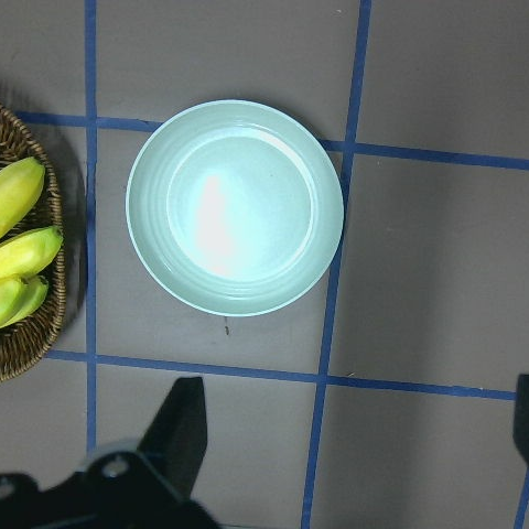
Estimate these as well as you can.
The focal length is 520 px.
Looking through the camera, the plate seen at (x=233, y=204) is about 47.8 cm away.
In reality, the plate seen at (x=233, y=204) is 19.4 cm wide.
